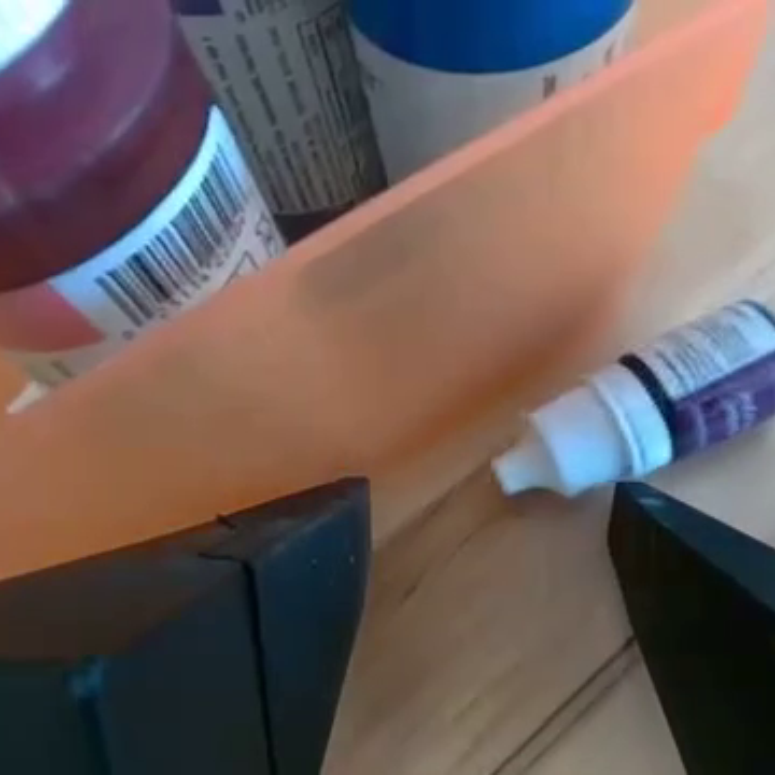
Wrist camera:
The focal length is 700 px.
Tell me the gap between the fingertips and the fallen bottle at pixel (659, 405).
0.028 m.
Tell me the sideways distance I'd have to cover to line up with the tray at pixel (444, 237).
0.010 m left.
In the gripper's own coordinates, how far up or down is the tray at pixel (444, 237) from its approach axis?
0.044 m up.
